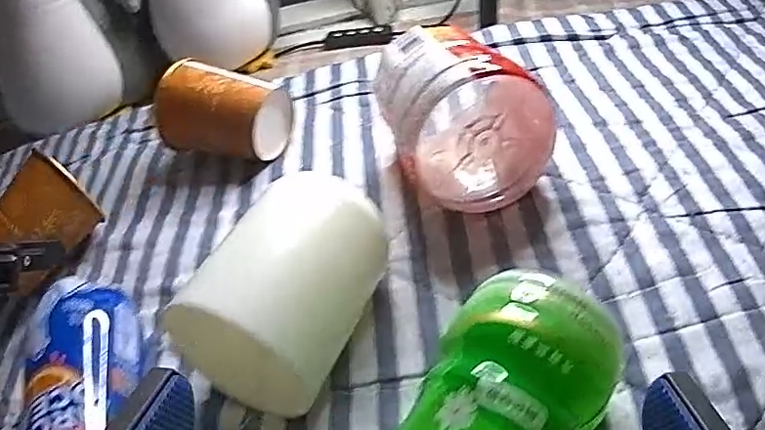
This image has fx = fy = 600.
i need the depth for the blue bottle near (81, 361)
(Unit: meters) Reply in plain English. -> I'd say 0.231 m.
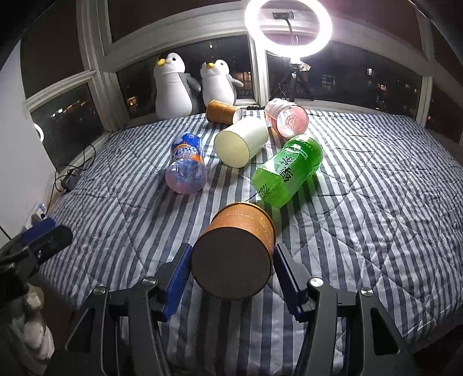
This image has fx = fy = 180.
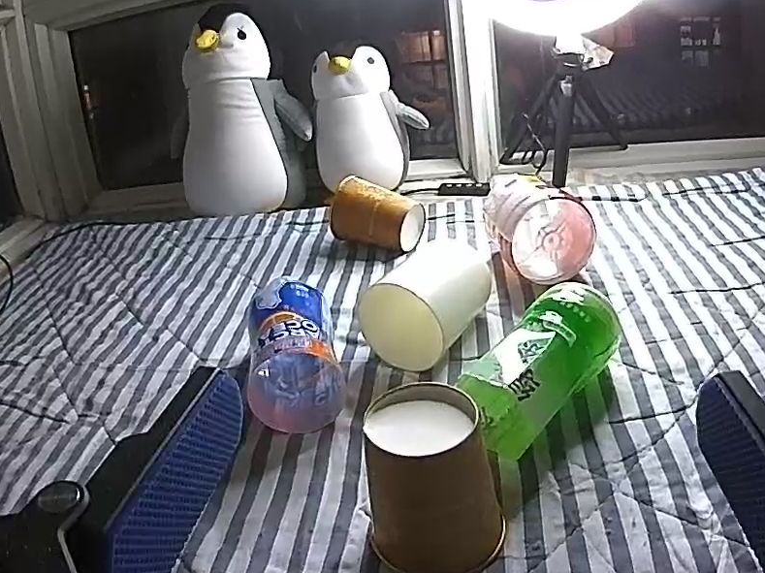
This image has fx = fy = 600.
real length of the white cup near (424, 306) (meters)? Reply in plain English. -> I make the white cup near (424, 306) about 0.116 m.
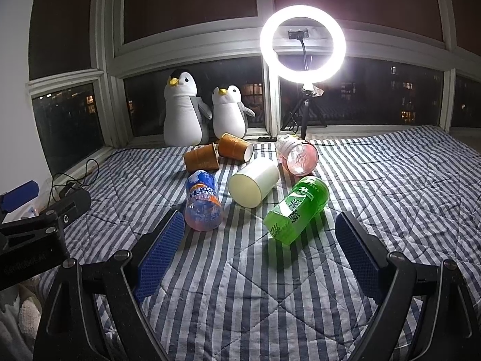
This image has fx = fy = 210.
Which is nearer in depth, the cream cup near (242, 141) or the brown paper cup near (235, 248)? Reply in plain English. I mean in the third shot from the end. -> The brown paper cup is closer.
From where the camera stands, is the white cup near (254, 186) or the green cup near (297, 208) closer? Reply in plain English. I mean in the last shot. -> That would be the green cup.
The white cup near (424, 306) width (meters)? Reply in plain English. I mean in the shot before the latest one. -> The white cup near (424, 306): about 0.073 m.
